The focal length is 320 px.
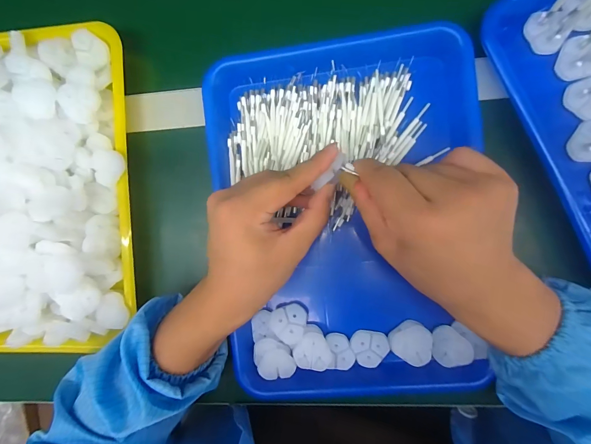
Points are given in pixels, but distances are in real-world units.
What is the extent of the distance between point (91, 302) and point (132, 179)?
12.9 centimetres

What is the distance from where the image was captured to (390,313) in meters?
0.32

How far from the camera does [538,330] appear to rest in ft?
0.73

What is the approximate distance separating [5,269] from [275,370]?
0.909ft

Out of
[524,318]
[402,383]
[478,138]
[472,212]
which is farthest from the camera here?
[402,383]

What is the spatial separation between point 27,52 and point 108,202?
0.532 feet

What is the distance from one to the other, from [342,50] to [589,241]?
27.9cm

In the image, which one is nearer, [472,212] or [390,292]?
[472,212]

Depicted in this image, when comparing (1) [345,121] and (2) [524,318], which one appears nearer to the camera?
(2) [524,318]

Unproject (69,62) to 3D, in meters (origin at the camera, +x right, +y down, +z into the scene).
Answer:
(-0.233, -0.164, 0.330)

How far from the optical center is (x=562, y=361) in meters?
0.22

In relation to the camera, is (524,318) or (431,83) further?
(431,83)

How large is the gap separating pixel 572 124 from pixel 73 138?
1.546 feet

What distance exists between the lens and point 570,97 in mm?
287

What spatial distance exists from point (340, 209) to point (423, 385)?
0.620ft

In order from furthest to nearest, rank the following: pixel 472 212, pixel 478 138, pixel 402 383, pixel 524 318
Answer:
1. pixel 402 383
2. pixel 478 138
3. pixel 524 318
4. pixel 472 212

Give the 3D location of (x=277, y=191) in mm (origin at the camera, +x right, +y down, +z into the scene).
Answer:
(-12, -21, 220)

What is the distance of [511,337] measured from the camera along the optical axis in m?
0.23

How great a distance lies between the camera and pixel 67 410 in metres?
0.28

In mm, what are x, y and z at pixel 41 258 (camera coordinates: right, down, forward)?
(-244, 34, 306)

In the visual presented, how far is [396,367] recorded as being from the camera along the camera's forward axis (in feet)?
1.03

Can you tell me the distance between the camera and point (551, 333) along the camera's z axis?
222 mm

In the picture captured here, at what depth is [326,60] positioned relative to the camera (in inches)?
12.22
